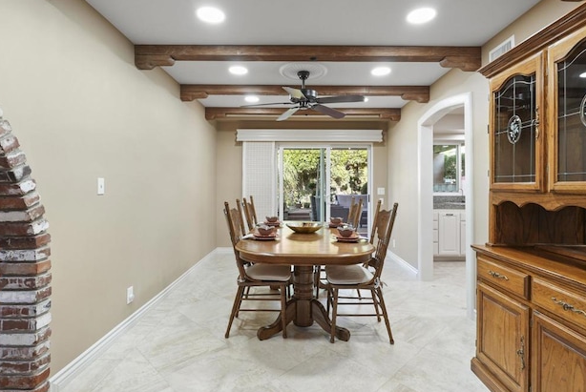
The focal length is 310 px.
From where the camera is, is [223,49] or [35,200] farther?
[223,49]

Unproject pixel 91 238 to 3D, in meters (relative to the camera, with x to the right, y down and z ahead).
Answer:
(-1.45, 0.31, 2.22)

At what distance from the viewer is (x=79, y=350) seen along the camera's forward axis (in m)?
2.09

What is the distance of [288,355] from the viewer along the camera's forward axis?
2256mm

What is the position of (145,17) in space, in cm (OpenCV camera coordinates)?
(-114, -137, 238)

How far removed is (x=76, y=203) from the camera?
2.07m

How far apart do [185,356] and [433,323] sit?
2138 millimetres

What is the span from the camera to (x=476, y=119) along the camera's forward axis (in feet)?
9.64

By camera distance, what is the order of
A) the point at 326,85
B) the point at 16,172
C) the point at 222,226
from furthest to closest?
the point at 222,226 → the point at 326,85 → the point at 16,172

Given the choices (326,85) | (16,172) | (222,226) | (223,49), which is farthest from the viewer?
(222,226)

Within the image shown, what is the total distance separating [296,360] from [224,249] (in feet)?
12.5

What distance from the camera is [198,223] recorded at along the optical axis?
478cm

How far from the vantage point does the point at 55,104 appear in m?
1.89

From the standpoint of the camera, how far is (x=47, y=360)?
1.72 meters

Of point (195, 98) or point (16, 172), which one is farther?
point (195, 98)

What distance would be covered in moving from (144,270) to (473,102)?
359 cm

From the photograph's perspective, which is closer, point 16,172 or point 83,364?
point 16,172

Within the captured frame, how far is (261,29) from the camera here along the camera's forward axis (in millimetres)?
2532

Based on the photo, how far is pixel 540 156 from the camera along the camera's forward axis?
1610mm

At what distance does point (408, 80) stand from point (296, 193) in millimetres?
2937

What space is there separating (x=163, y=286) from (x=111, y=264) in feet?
3.60

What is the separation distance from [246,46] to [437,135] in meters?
4.31

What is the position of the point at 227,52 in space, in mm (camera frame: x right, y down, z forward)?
(-596, -1305, 2812)
